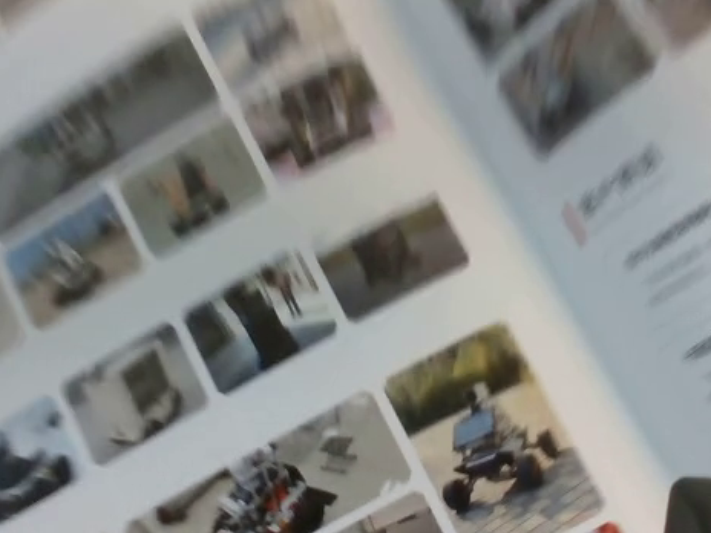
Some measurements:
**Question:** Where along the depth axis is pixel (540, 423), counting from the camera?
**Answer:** Roughly 261 mm.

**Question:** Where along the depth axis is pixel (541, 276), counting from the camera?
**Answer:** Roughly 277 mm.

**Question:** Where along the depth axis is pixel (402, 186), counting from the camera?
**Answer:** Roughly 282 mm.

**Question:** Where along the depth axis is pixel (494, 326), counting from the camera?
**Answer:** Roughly 270 mm.

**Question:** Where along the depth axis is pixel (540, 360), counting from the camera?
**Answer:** Roughly 267 mm.

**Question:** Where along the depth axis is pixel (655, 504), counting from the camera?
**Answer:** Roughly 256 mm.

